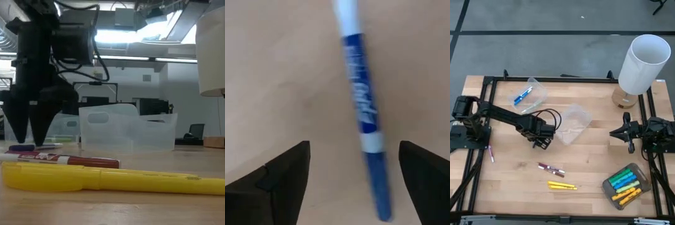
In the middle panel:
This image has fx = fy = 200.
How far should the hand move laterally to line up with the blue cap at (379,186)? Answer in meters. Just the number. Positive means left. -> -0.02
